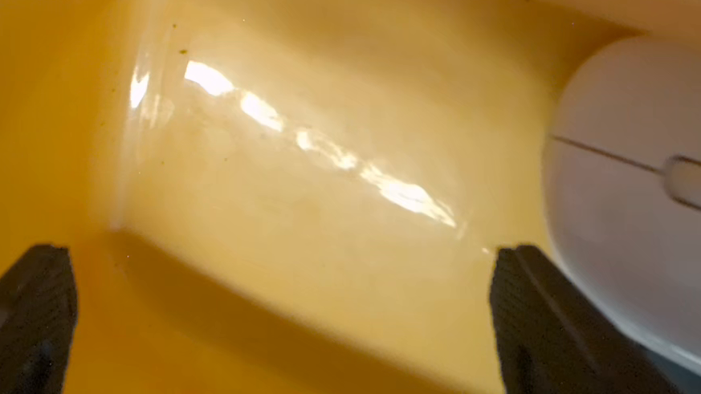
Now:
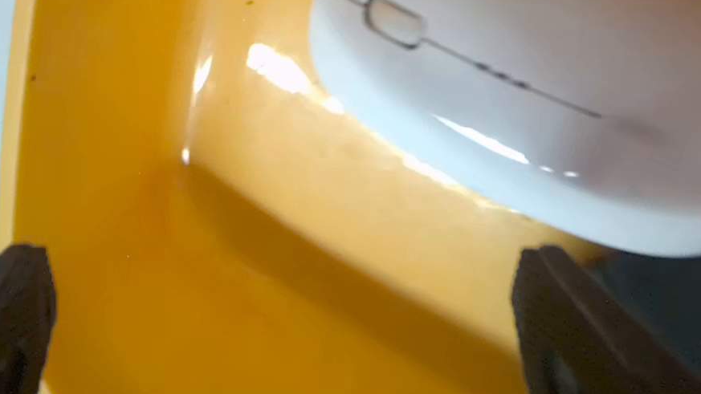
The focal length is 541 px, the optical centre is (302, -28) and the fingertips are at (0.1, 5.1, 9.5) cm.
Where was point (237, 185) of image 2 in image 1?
[178, 253]
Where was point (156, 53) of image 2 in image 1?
[74, 118]
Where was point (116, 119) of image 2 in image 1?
[30, 204]
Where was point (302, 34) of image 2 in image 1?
[247, 84]
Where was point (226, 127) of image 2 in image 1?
[162, 192]
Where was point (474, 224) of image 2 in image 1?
[441, 274]
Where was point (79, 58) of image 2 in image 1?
out of view
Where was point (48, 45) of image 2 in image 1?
out of view
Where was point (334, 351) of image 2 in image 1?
out of view
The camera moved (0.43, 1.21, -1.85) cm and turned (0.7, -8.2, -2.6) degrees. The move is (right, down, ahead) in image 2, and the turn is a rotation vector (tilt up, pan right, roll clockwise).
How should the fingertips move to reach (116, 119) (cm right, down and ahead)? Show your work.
Same point in image 1: (30, 204)
Lens distortion: small
Corrected for the turn = (30, 204) rotated by (-0.7, 8.2, 2.6) degrees = (110, 188)
Disparity in y = 188 − 119 = 69 px
Pixels from centre = 188 − (-28) = 216 px
Depth = (focal length × move down − pixels from centre × move ahead) ÷ disparity = (541 × 1.21 − 216 × (-1.85)) ÷ 69 = (654.61 − (-399.6)) ÷ 69 = 1054.21 ÷ 69 = 15.3 cm
Right of the camera ≈ -5.3 cm
Down from the camera ≈ 3.9 cm
From the fingertips = (right, down, depth) − fingertips = (-5.3, 3.9, 15.3) − (0.1, 5.1, 9.5) = (-5.4, -1.2, 5.8) cm
Between the fingers? no
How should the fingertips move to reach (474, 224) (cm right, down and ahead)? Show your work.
Same point in image 1: (441, 274)
Lens distortion: small
Corrected for the turn = (441, 274) rotated by (-0.7, 8.2, 2.6) degrees = (513, 306)
Disparity in y = 306 − 224 = 82 px
Pixels from centre = 306 − (-28) = 334 px
Depth = (focal length × move down − pixels from centre × move ahead) ÷ disparity = (541 × 1.21 − 334 × (-1.85)) ÷ 82 = (654.61 − (-617.9)) ÷ 82 = 1272.51 ÷ 82 = 15.5 cm
Right of the camera ≈ 5.0 cm
Down from the camera ≈ 6.8 cm
From the fingertips = (right, down, depth) − fingertips = (5.0, 6.8, 15.5) − (0.1, 5.1, 9.5) = (4.9, 1.7, 6.0) cm
Between the fingers? no
